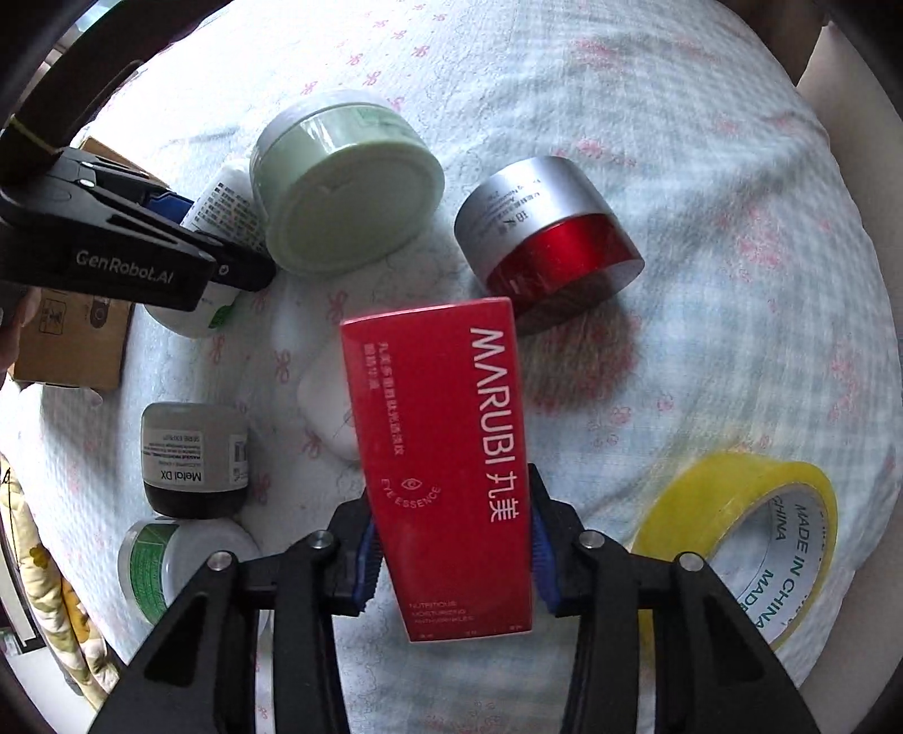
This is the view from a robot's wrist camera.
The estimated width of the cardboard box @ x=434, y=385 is 39 mm.
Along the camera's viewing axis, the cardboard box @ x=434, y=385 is 78 mm out.
